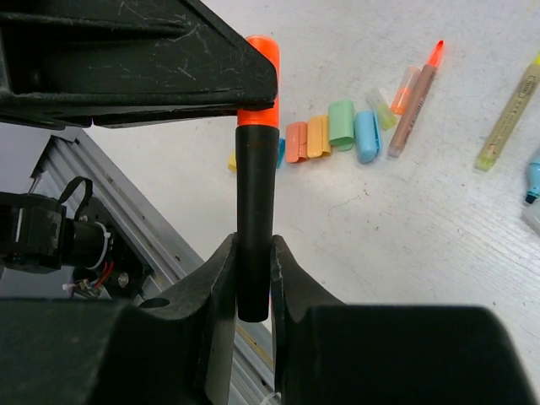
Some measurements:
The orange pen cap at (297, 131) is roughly 2.1 centimeters across.
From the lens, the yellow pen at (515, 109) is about 23.4 centimeters away.
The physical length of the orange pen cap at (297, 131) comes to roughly 4.1 centimeters.
